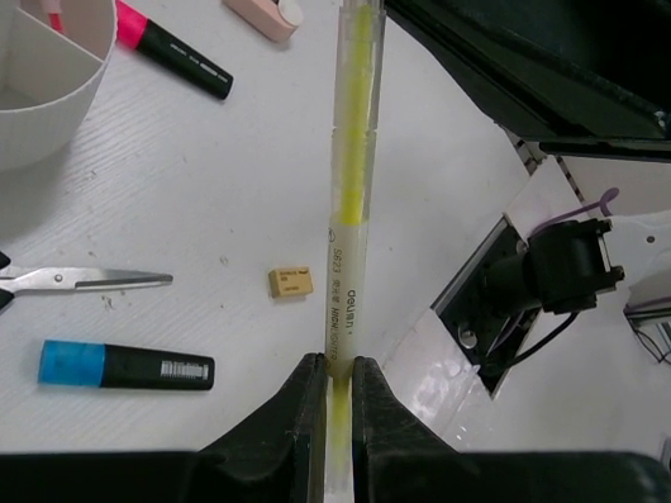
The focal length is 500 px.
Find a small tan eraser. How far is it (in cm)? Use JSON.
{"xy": [289, 281], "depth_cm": 40.0}
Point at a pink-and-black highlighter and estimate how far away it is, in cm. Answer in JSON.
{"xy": [172, 47], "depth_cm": 37.2}
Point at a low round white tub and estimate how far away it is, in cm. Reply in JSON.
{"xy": [32, 120], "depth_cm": 24.0}
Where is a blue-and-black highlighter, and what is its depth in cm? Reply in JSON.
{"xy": [125, 369], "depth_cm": 30.8}
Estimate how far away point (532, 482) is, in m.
0.033
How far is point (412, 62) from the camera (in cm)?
58.2
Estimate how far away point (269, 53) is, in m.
0.449
